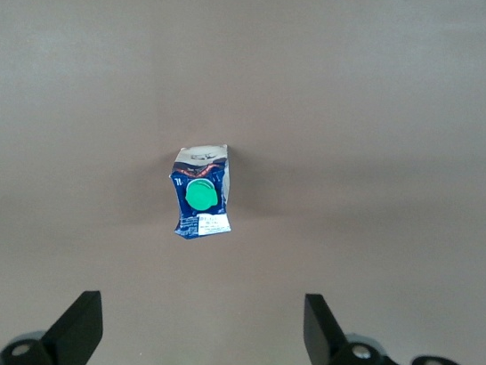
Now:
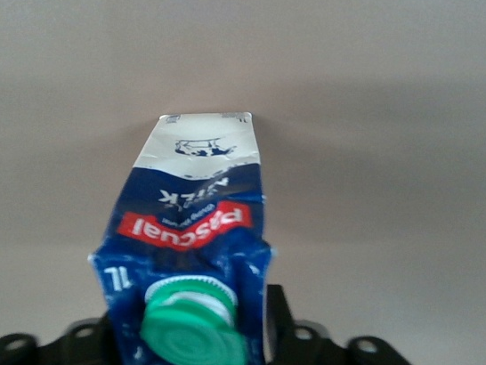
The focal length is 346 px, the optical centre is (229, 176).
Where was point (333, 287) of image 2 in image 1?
[284, 245]
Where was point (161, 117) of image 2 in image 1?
[181, 148]
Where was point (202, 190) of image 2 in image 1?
[202, 166]
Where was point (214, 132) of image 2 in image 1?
[208, 151]
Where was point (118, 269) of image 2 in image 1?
[178, 179]
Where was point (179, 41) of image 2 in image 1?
[190, 112]
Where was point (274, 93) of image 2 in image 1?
[237, 134]
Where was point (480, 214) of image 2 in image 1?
[359, 194]
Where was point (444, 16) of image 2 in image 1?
[313, 94]
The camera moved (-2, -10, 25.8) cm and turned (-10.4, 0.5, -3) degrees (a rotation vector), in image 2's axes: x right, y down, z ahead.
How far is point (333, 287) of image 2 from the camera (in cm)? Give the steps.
Match in image 1: (284, 245)
Lens distortion: small
Corrected for the turn = (284, 245) rotated by (10.4, -0.5, 3) degrees = (278, 184)
Disparity in y = 184 - 287 = -103 px
Pixels from centre = 184 - 176 = 8 px
Depth = (focal length * move down - pixels from centre * move ahead) / disparity = (346 * (-10) - 8 * 25.8) / (-103) = (-3460 - 206.4) / (-103) = -3666.4 / (-103) = 35.6 cm
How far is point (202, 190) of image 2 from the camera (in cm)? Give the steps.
Match in image 1: (202, 166)
Lens distortion: small
Corrected for the turn = (202, 166) rotated by (10.4, -0.5, 3) degrees = (201, 101)
Disparity in y = 101 - 190 = -89 px
Pixels from centre = 101 - 176 = -75 px
Depth = (focal length * move down - pixels from centre * move ahead) / disparity = (346 * (-10) - (-75) * 25.8) / (-89) = (-3460 - (-1935)) / (-89) = -1525 / (-89) = 17.1 cm
